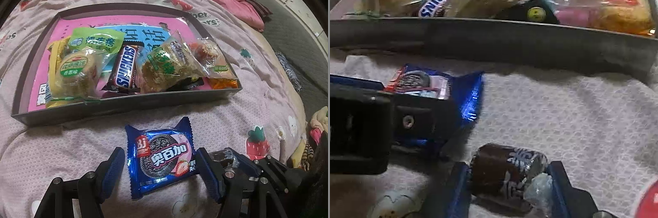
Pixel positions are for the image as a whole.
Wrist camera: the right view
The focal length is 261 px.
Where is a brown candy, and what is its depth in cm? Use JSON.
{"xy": [506, 172], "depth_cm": 10.4}
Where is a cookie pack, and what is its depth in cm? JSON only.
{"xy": [439, 87], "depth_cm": 13.9}
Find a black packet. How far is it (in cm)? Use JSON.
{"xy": [534, 14], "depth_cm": 16.5}
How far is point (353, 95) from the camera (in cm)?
5.5
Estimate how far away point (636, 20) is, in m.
0.146
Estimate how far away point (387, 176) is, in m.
0.130
